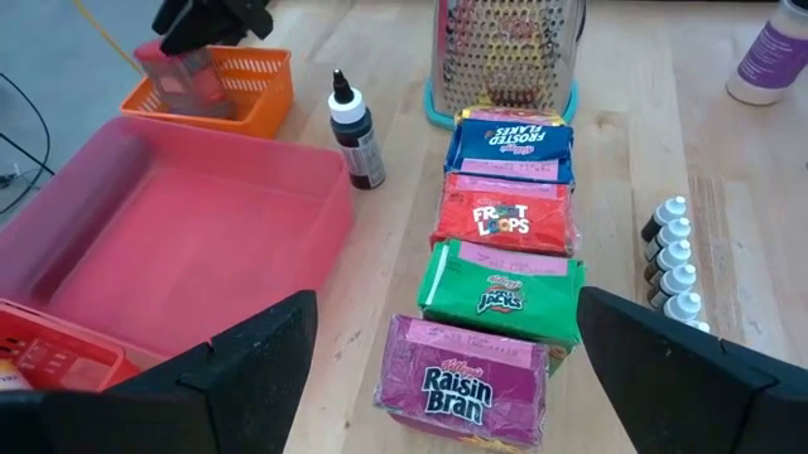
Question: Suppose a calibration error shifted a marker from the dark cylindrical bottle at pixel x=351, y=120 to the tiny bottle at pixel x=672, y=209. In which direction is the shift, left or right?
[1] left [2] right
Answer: [2]

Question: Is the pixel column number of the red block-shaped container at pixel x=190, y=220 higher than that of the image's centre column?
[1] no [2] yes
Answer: [1]

